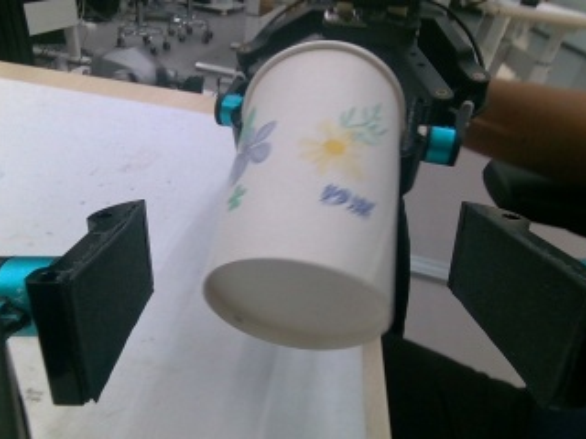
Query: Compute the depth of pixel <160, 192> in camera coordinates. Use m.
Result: 0.336
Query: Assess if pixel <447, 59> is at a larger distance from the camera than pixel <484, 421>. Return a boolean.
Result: false
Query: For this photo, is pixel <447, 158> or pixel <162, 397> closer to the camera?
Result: pixel <447, 158>
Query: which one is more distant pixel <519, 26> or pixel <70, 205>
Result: pixel <519, 26>
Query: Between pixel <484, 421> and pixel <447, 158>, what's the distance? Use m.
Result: 0.265
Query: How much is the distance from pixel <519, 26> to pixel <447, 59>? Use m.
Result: 3.362
